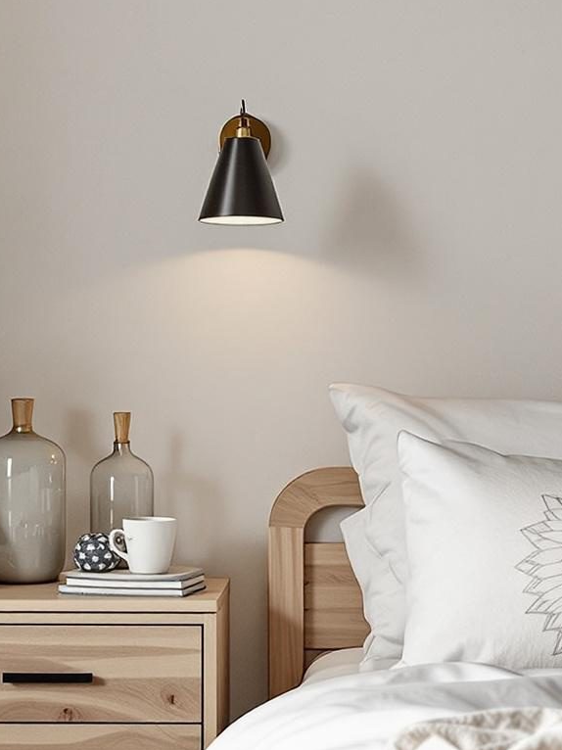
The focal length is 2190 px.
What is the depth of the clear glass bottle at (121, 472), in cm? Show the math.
Edge pixels: (115, 411), (115, 530)
True size ≈ 19.3 cm
Size in the image = 530 - 411 = 119 px
Distance = focal length · true size / size in the image = 2190 · 19.3 / 119 = 355.2 cm
